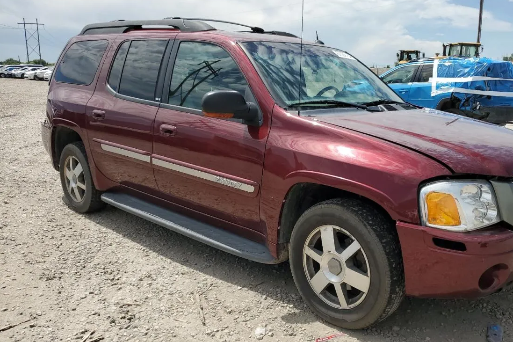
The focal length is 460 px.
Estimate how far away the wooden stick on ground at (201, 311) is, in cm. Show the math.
Edge pixels: (197, 292), (203, 325)
Actual size ≈ 22.5 cm
Size in pixels = √((203 - 197)² + (325 - 292)²) = 34 px
Distance = focal length × actual size / size in pixels = 460 × 22.5 / 34 = 304.4 cm
